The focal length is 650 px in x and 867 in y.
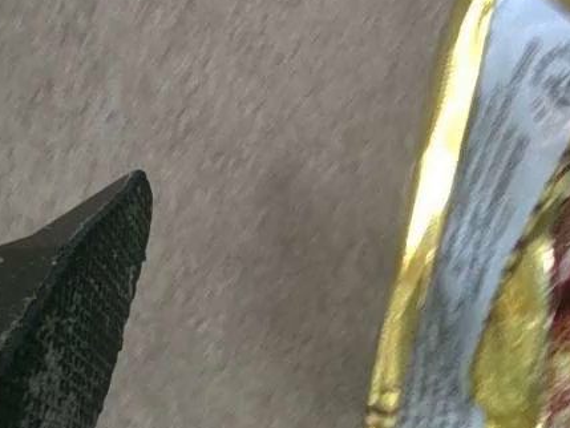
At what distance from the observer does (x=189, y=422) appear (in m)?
0.189

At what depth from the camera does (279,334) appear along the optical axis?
0.616 feet

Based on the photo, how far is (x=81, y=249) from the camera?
0.334 ft

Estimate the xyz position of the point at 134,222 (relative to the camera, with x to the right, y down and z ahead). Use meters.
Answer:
(-0.027, 0.001, 0.121)

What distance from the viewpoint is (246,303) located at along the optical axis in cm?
18.9

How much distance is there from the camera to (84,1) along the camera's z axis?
19.3cm

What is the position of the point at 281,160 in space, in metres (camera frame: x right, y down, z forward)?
(-0.001, -0.012, 0.188)

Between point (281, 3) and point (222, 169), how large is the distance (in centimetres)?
4.0

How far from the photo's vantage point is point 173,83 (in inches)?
7.51

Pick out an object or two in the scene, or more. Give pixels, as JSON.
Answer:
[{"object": "gold wrapper", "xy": [510, 278]}]

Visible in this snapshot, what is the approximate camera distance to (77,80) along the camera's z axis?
193mm

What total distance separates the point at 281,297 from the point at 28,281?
0.100m

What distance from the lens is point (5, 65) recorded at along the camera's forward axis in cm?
19.4
